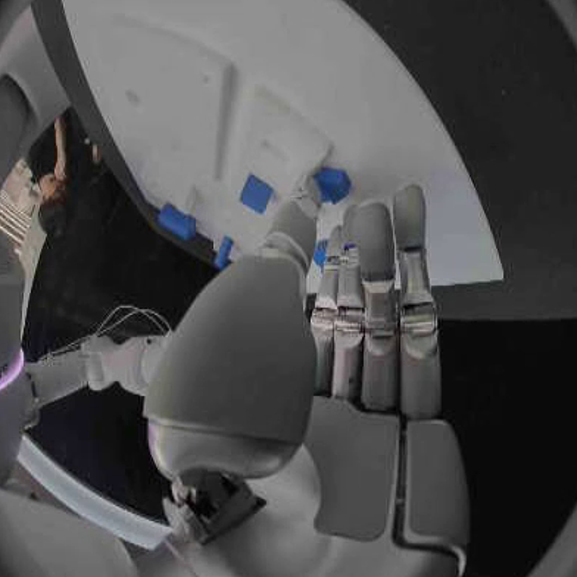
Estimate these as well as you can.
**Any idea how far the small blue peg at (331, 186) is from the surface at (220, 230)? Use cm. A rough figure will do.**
24

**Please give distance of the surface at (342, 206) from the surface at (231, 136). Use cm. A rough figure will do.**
10

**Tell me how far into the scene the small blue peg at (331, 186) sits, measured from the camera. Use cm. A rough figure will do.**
12

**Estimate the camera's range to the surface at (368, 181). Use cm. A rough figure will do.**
12

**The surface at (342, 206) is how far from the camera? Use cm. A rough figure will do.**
15

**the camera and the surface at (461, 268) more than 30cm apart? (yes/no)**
No.

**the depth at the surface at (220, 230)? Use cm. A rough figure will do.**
31

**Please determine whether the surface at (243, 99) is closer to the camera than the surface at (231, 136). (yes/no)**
Yes.

